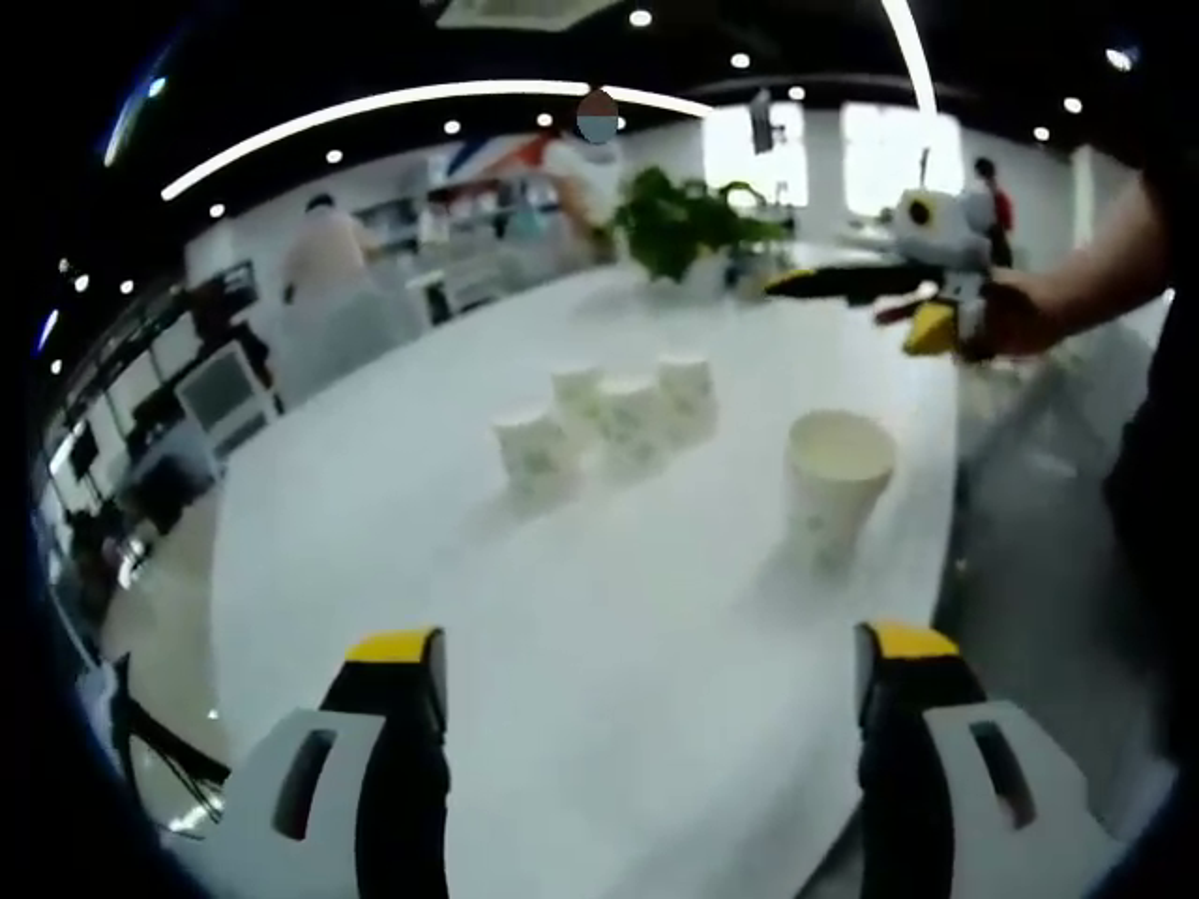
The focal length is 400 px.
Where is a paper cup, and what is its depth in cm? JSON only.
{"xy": [534, 448], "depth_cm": 31.6}
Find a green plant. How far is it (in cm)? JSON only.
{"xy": [671, 223], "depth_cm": 66.7}
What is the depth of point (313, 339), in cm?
74.2
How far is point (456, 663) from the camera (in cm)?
22.9
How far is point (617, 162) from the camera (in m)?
1.39
